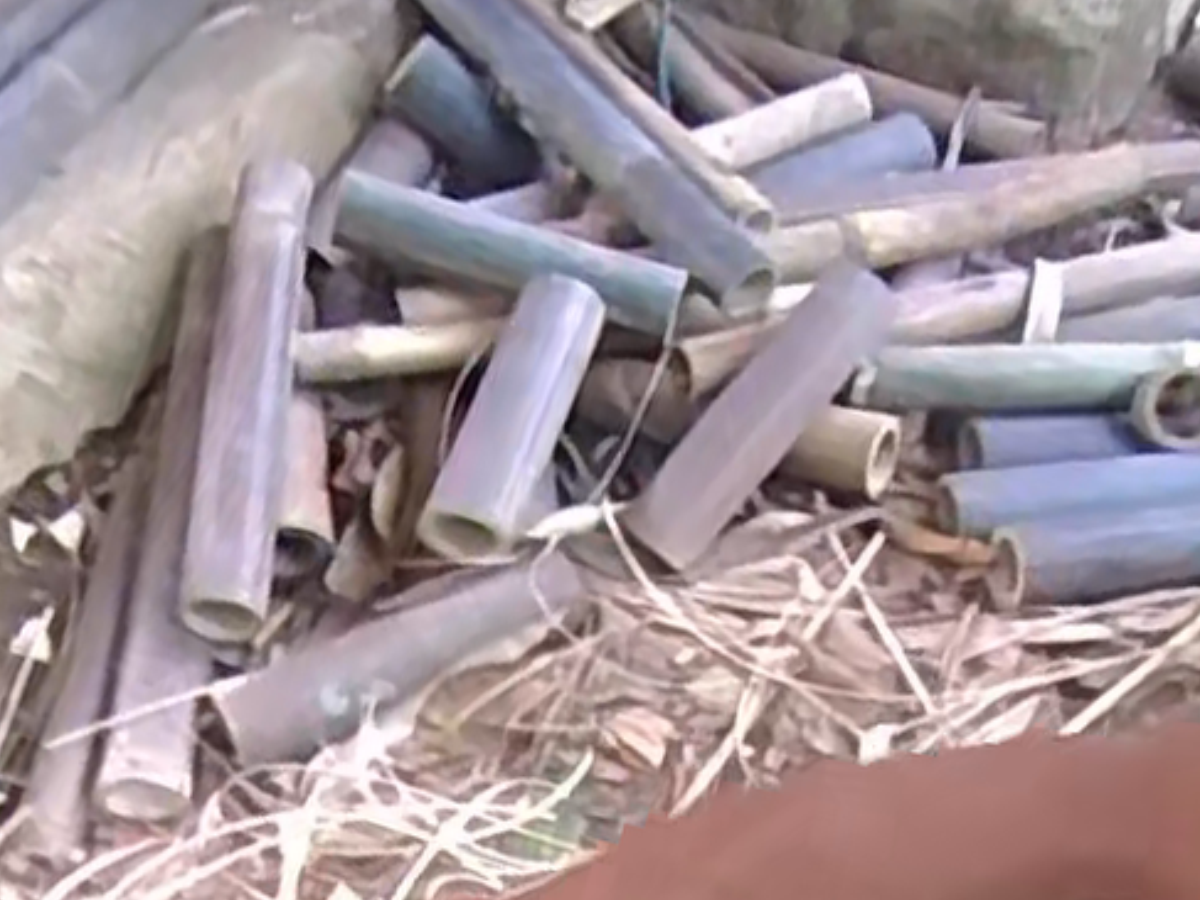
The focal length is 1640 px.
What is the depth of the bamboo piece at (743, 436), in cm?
150.4
